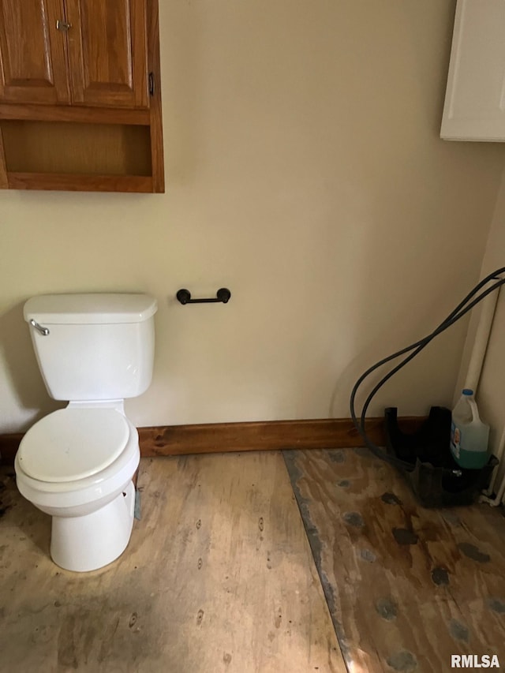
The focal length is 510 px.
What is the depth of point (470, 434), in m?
1.98
